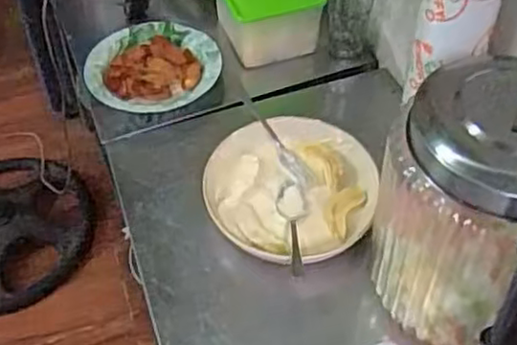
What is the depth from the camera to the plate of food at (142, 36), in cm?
104.0
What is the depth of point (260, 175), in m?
0.845
